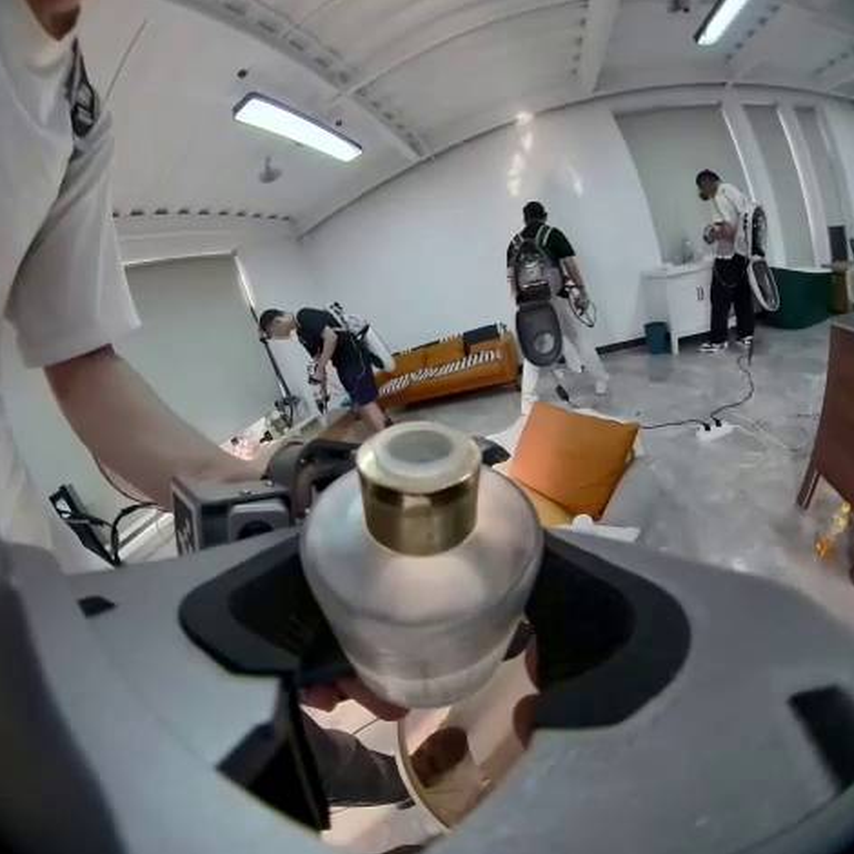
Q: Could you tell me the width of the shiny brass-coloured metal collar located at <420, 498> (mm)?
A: approx. 27 mm
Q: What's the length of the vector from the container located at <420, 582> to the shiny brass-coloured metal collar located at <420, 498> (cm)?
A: approx. 2.2 cm
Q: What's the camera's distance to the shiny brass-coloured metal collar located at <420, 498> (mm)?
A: approx. 58 mm
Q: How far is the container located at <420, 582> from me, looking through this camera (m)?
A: approx. 0.059 m
